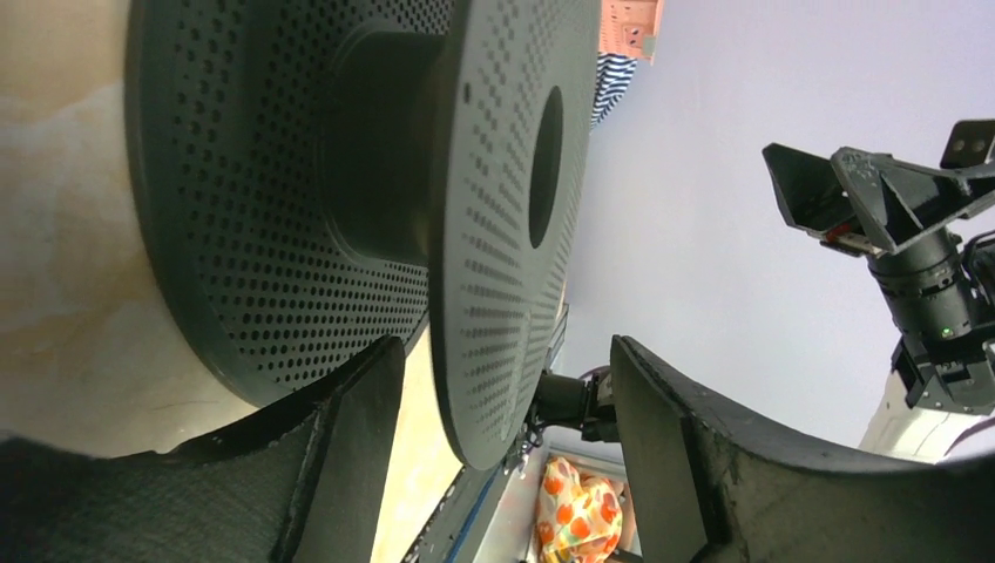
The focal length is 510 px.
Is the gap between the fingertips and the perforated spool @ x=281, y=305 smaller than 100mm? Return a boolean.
True
